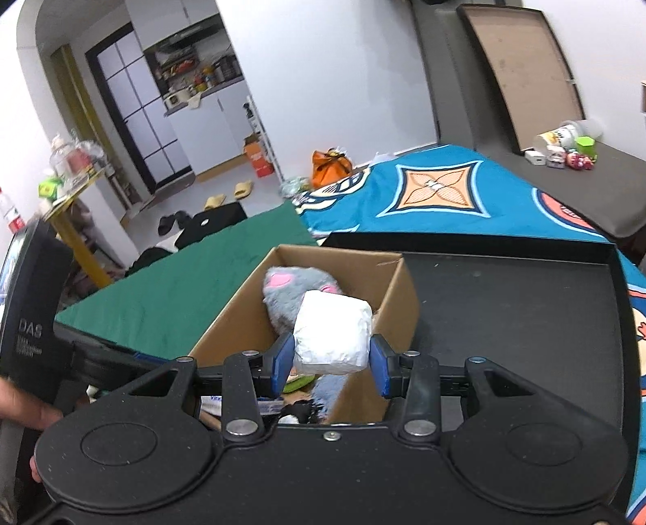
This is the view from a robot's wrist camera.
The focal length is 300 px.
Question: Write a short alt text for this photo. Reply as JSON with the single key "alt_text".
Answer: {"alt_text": "A black gripper with blue pads holds a small white object over an open cardboard box, with a kitchen area in the background."}

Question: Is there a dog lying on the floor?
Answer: No, there isn't.

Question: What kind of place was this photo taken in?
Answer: A room in a home

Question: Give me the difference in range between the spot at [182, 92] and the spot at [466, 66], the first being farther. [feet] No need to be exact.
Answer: 5ft

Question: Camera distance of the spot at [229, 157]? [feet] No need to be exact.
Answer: 9ft

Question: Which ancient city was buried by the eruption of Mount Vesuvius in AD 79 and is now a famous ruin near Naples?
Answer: It was Pompeii, though nearby Herculaneum was buried in the same eruption.

